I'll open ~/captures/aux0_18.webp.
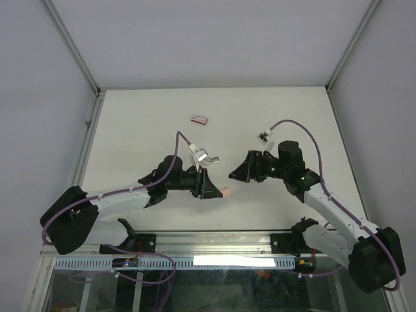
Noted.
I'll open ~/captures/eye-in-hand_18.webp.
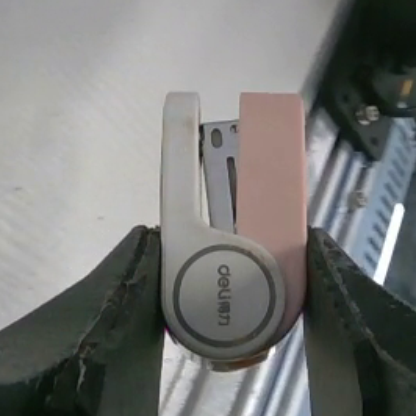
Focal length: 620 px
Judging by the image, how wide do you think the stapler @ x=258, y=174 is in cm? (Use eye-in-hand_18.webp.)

3.1

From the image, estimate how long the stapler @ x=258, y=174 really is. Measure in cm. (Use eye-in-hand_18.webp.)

5.6

